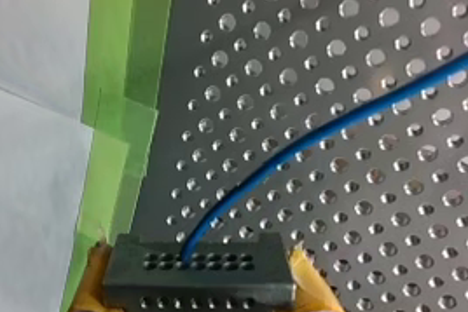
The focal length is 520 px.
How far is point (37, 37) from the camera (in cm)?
33.3
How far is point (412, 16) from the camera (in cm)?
25.5
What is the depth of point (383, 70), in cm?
26.8
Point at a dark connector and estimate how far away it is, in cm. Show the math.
Position in the image: (199, 271)
Opposite edges: (103, 278), (292, 278)
Apparent size = 292 - 103 = 189 px
Physical size ≈ 4.2 cm
Distance from the camera = focal length × physical size / apparent size = 520 × 4.2 / 189 = 11.6 cm
